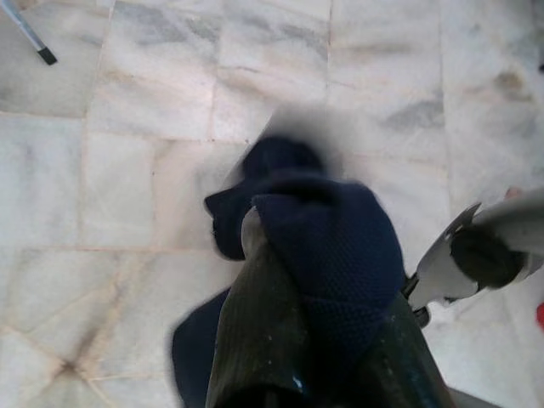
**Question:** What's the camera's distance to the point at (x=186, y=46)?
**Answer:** 34 in

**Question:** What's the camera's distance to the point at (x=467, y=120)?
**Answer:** 37 in

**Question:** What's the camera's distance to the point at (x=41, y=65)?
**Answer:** 31 in

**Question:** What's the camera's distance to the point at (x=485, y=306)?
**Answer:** 33 in

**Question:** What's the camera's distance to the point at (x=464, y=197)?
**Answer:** 35 in

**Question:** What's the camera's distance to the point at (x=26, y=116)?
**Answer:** 30 in

